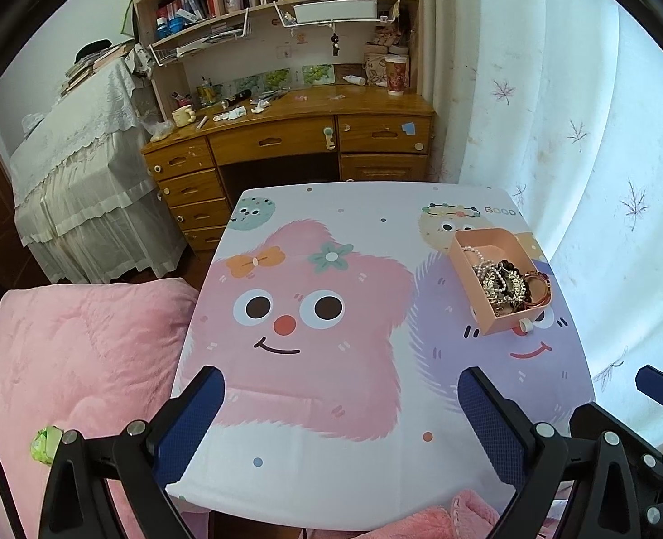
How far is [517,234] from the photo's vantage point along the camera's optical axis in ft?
1.61

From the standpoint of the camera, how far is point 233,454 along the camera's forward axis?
283 mm

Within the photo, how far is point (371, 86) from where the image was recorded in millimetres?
1081

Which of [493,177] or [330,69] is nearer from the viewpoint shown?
[493,177]

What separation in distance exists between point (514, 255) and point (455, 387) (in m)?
0.27

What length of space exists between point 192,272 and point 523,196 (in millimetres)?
1473

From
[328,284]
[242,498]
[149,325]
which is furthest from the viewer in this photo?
[149,325]

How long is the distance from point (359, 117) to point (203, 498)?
3.475ft

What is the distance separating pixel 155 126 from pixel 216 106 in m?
0.34

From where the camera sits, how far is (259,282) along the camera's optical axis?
46.3 centimetres

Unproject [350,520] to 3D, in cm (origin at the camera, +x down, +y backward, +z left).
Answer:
(28.5, -22.2, -2.0)

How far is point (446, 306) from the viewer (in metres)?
0.40

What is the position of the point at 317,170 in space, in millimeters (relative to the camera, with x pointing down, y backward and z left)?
(-398, -1066, 56)

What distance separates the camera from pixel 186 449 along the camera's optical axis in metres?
0.07

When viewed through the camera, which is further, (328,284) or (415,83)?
(415,83)

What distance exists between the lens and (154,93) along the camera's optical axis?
946 mm

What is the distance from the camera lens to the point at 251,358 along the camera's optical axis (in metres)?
0.37

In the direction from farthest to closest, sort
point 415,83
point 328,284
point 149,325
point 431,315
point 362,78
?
point 362,78 > point 415,83 > point 149,325 > point 328,284 > point 431,315

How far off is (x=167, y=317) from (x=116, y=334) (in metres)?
0.17

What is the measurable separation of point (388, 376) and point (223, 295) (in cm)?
30.1

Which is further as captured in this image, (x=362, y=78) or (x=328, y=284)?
(x=362, y=78)

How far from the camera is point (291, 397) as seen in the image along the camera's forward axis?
332 millimetres

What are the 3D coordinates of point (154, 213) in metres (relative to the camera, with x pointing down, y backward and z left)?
(-0.294, -1.173, 0.882)
